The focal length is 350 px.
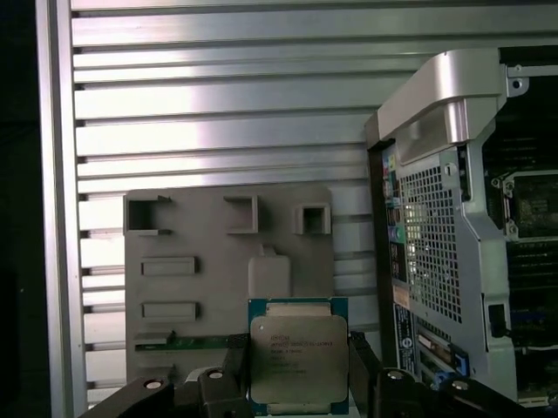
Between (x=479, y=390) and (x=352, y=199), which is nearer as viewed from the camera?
(x=479, y=390)

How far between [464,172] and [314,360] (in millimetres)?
159

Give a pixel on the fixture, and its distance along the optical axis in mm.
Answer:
(200, 287), 363 mm

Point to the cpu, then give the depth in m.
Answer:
(298, 357), 0.150 m

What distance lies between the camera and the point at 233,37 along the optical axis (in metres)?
0.378

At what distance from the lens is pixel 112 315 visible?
365 millimetres

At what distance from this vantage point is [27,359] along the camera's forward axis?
116.8cm

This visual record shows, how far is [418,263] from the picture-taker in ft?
0.972

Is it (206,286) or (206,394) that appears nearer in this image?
(206,394)

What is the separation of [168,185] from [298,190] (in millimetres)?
140

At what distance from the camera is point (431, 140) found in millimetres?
254

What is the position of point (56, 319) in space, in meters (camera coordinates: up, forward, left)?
(-0.113, 0.362, 0.234)

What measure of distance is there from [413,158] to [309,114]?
13.4 cm

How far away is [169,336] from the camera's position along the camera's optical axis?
1.144 ft

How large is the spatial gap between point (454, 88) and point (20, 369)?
1.501m

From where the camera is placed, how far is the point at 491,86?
0.691 feet

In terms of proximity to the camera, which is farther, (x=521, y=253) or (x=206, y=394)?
(x=521, y=253)

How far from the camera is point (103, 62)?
1.224 feet

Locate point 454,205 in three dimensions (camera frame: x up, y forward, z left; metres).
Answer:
(0.005, 0.233, -0.120)

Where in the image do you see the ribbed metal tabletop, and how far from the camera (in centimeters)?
(218, 114), 37.6 centimeters
